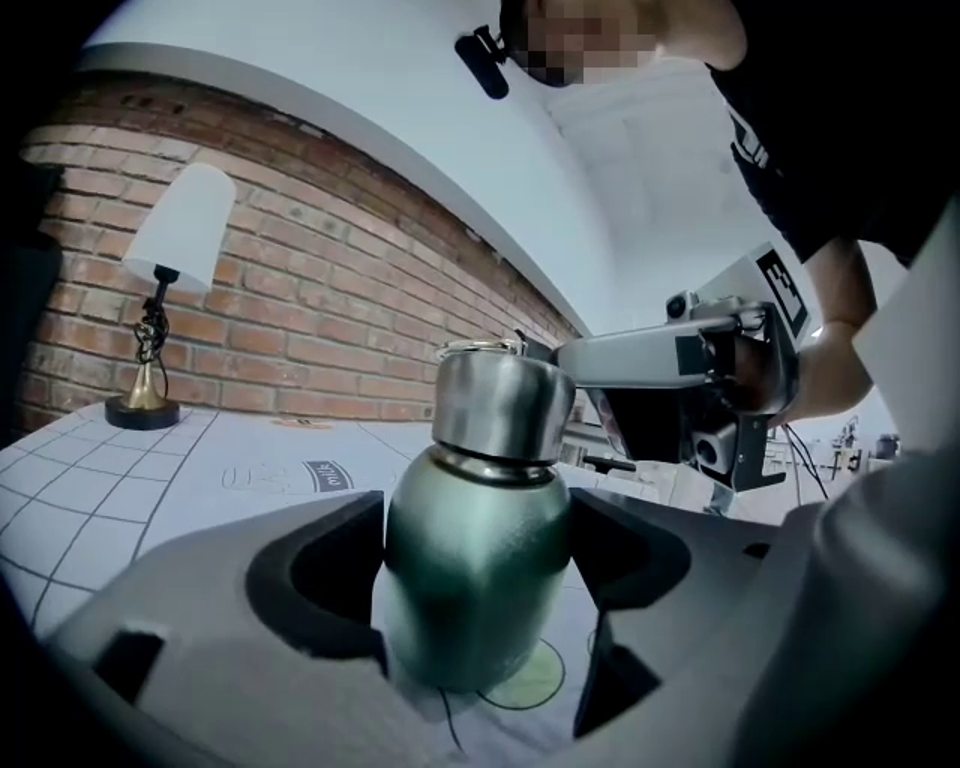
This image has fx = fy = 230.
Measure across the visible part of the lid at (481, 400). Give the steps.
True span ≈ 5.1 cm
Edge pixels: (435, 393), (569, 413)
Apparent span = sqrt((569 - 435)^2 + (413 - 393)^2) = 135 px
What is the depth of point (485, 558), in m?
0.063
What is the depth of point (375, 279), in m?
0.526
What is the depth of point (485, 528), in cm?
6.6
